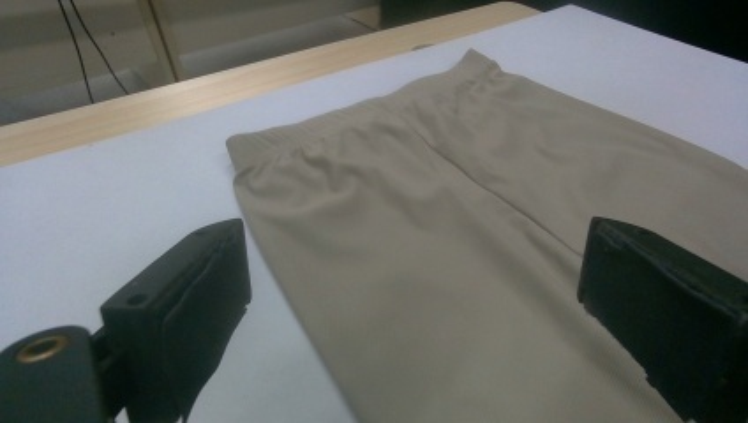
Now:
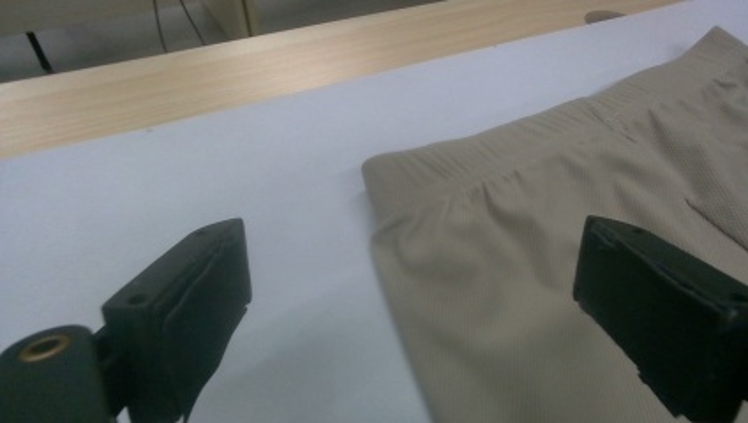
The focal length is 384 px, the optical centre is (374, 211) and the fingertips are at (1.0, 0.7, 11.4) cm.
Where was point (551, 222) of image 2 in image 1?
[341, 161]
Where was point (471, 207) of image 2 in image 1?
[291, 158]
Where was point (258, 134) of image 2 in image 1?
[166, 139]
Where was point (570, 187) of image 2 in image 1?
[357, 143]
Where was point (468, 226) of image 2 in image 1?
[288, 167]
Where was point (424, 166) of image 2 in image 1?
[263, 140]
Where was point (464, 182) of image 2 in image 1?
[289, 146]
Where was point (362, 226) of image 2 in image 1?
[228, 178]
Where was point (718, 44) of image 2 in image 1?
[473, 59]
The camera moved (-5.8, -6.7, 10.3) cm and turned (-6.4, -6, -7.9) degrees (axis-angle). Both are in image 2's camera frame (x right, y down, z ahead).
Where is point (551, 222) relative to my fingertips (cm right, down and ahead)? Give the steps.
Same point in image 1: (341, 161)
Lens distortion: small
With the camera's turn undone = (341, 161) rotated by (6.4, 6, 7.9) degrees = (391, 115)
Disparity in x = 391 - 551 = -160 px
Pixels from centre = 391 - 374 = 17 px
Depth = (focal length × move right - pixels from centre × move ahead) / disparity = (384 × (-5.8) - 17 × 10.3) / (-160) = (-2227.2 - 175.1) / (-160) = -2402.3 / (-160) = 15.0 cm
Right of the camera = (x - centre x) × depth / focal length = (551 - 374) × 15.0 / 384 = 6.9 cm
Down from the camera = (y - centre y) × depth / focal length = (222 - 211) × 15.0 / 384 = 0.4 cm
From the fingertips = (right, down, depth) - fingertips = (6.9, 0.4, 15.0) - (1.0, 0.7, 11.4) = (5.9, -0.3, 3.6) cm
Between the fingers? no
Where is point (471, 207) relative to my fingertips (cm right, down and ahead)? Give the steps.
Same point in image 1: (291, 158)
Lens distortion: small
With the camera's turn undone = (291, 158) rotated by (6.4, 6, 7.9) degrees = (342, 106)
Disparity in x = 342 - 471 = -129 px
Pixels from centre = 342 - 374 = -32 px
Depth = (focal length × move right - pixels from centre × move ahead) / disparity = (384 × (-5.8) - (-32) × 10.3) / (-129) = (-2227.2 - (-329.6)) / (-129) = -1897.6 / (-129) = 14.7 cm
Right of the camera = (x - centre x) × depth / focal length = (471 - 374) × 14.7 / 384 = 3.7 cm
Down from the camera = (y - centre y) × depth / focal length = (207 - 211) × 14.7 / 384 = -0.2 cm
From the fingertips = (right, down, depth) - fingertips = (3.7, -0.2, 14.7) - (1.0, 0.7, 11.4) = (2.7, -0.9, 3.3) cm
Between the fingers? no
